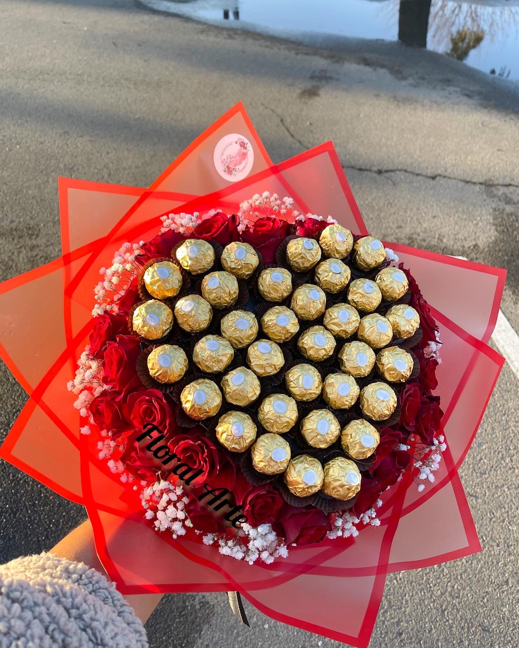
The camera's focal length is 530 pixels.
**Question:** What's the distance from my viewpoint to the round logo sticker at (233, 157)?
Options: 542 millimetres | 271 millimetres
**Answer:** 542 millimetres

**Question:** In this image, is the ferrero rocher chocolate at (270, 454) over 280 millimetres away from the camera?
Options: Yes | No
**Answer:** Yes

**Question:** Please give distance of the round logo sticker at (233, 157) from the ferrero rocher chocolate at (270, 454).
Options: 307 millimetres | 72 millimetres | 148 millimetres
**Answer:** 307 millimetres

